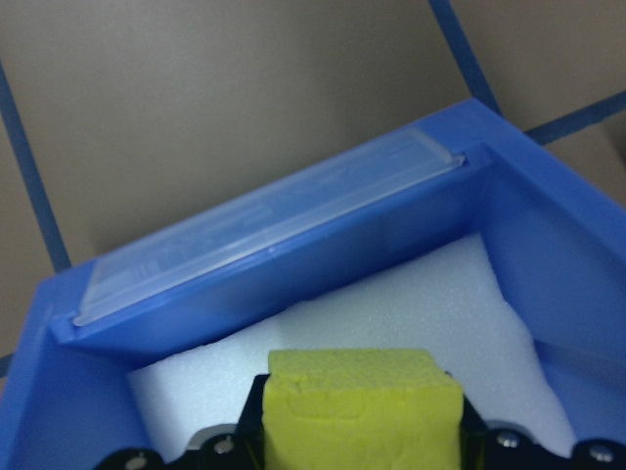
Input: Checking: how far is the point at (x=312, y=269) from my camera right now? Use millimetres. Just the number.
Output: 186
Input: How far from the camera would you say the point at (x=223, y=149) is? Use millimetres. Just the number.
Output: 244
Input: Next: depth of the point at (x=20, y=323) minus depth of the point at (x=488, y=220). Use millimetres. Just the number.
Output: 54
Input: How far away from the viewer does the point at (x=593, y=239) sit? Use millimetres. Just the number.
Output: 124
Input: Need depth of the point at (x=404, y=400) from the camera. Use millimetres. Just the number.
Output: 115
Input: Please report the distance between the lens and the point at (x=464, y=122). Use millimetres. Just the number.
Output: 180
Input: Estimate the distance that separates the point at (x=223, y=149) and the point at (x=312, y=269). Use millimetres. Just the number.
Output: 97
